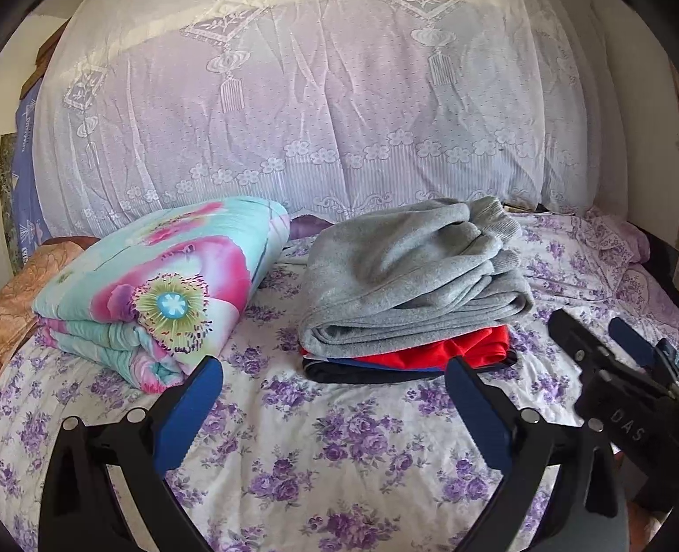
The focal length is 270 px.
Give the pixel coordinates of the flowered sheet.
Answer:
(336, 457)

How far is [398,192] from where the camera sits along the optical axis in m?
0.547

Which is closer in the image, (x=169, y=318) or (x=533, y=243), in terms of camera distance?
(x=169, y=318)

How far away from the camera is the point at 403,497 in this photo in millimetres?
163

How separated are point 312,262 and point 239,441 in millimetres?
213

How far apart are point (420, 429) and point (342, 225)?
0.264 metres

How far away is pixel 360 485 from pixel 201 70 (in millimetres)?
754

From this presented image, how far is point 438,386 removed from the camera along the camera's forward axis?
0.890 feet

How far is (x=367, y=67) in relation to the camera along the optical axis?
438 millimetres

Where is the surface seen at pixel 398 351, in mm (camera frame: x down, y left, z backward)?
(77, -60, -265)

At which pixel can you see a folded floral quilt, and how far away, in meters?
(159, 285), 0.252 meters

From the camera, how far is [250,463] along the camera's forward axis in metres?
0.188

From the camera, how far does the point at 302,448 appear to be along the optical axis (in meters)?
0.210

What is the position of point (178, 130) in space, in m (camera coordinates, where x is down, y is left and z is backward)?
(-0.340, 0.368, -0.477)

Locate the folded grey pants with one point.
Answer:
(406,276)

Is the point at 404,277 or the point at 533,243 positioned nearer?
the point at 404,277

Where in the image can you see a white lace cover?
(318, 108)

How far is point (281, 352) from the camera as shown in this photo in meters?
0.325

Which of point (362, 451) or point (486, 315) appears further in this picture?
point (486, 315)

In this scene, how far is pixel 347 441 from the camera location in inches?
8.57

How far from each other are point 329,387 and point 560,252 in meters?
0.568
